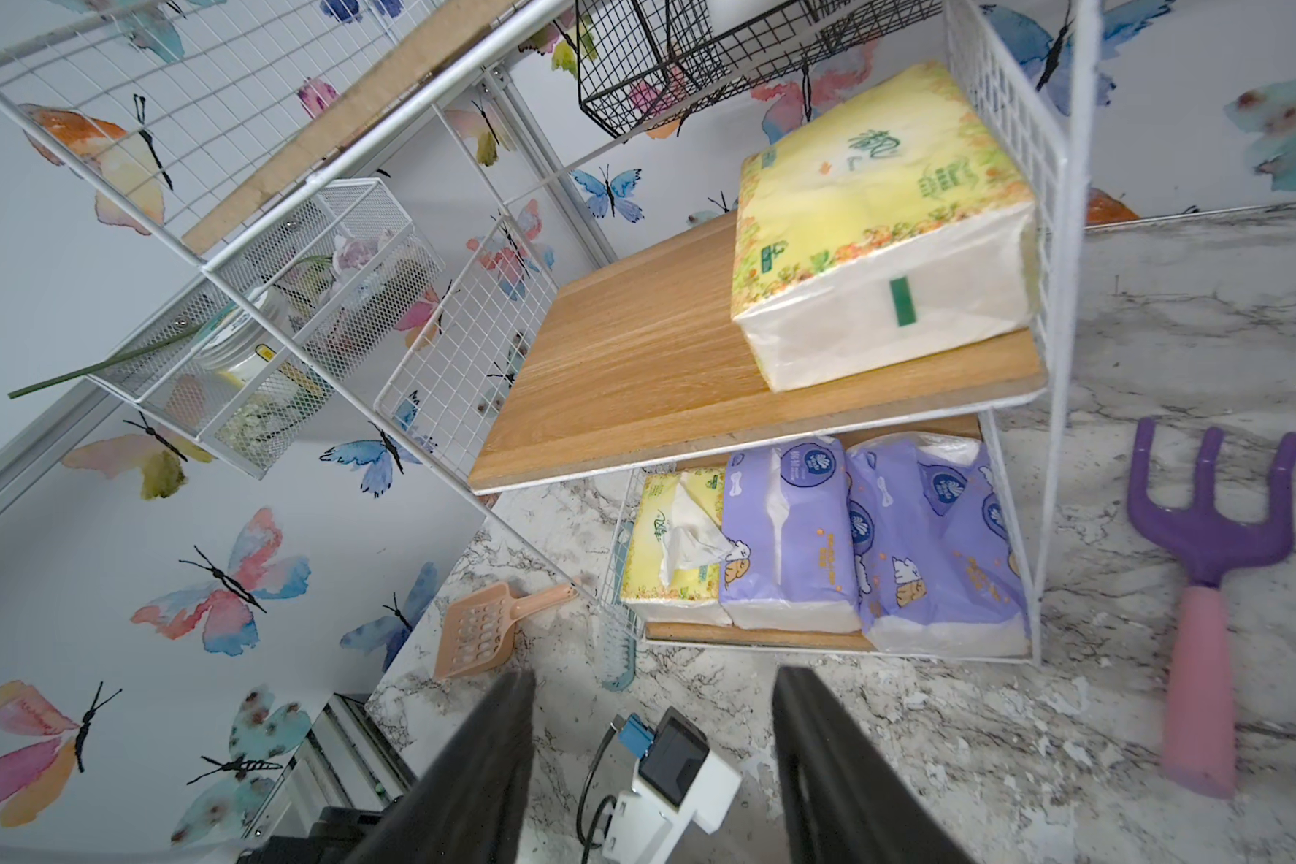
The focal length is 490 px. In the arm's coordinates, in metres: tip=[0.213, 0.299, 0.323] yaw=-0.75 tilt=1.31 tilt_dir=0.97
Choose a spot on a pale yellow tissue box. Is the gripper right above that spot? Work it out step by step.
Pale yellow tissue box: pixel (886, 223)
Spot straight below the gripper: below the image
Offset right in the image ≈ 0.085 m
Offset up in the image ≈ 0.126 m
Image right, in the arm's axes = (cos(yaw), sin(yaw)) = (cos(-0.75), sin(-0.75)) = (0.732, -0.682)
Image up, in the arm's axes = (-sin(yaw), cos(yaw)) = (0.682, 0.732)
Move = offset right * image right + offset up * image up = 0.085 * (0.732, -0.682) + 0.126 * (0.682, 0.732) = (0.148, 0.034) m
New position = tip + move = (0.213, 0.299) + (0.148, 0.034) = (0.361, 0.333) m
Distance to move = sqrt(0.148^2 + 0.034^2) = 0.152 m
Lined up (within 0.02 m)? 0.152 >= 0.02, so no
